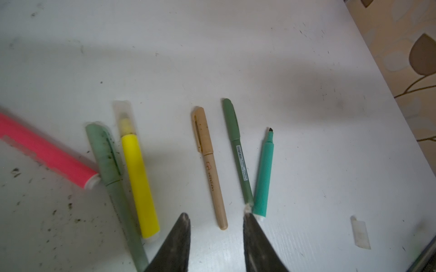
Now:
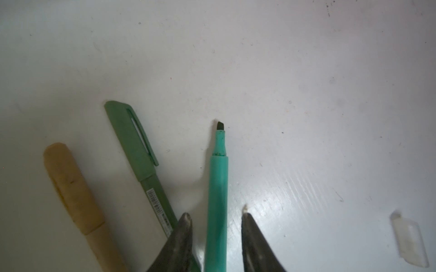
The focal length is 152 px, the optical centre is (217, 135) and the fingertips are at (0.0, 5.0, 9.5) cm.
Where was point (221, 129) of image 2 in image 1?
[271, 131]
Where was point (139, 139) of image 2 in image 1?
[235, 121]
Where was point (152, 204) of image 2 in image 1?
[237, 153]
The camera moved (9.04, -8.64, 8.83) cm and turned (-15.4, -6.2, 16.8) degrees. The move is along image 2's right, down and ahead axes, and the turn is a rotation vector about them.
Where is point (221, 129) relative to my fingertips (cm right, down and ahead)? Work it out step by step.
Same point in image 1: (271, 131)
Lens distortion: small
Without the rotation = (271, 131) rotated by (15.4, 6.2, -16.8) degrees = (284, 68)
Shift in x = 284 − 221 = 63 px
Pixels from centre = 284 − 217 = 67 px
Depth = (focal length × move right − pixels from centre × move ahead) / shift = (152 × 9.04 − 67 × 8.83) / 63 = (1374.08 − 591.61) / 63 = 782.47 / 63 = 12.4 cm
Right of the camera = (x − centre x) × depth / focal length = (221 − 217) × 12.4 / 152 = 0.3 cm
Down from the camera = (y − centre y) × depth / focal length = (129 − 135) × 12.4 / 152 = -0.5 cm
Offset = (right, down, depth) − fingertips = (0.3, -0.5, 12.4) − (0.0, 5.0, 9.5) = (0.3, -5.5, 2.9) cm
Between the fingers? no
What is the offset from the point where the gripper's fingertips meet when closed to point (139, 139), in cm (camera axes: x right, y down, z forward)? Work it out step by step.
Same point in image 1: (235, 121)
Lens distortion: small
Without the rotation = (235, 121) rotated by (15.4, 6.2, -16.8) degrees = (242, 70)
Shift in x = 242 − 139 = 103 px
Pixels from centre = 242 − 217 = 25 px
Depth = (focal length × move right − pixels from centre × move ahead) / shift = (152 × 9.04 − 25 × 8.83) / 103 = (1374.08 − 220.75) / 103 = 1153.33 / 103 = 11.2 cm
Right of the camera = (x − centre x) × depth / focal length = (139 − 217) × 11.2 / 152 = -5.7 cm
Down from the camera = (y − centre y) × depth / focal length = (139 − 135) × 11.2 / 152 = 0.3 cm
Offset = (right, down, depth) − fingertips = (-5.7, 0.3, 11.2) − (0.0, 5.0, 9.5) = (-5.7, -4.7, 1.7) cm
Between the fingers? no
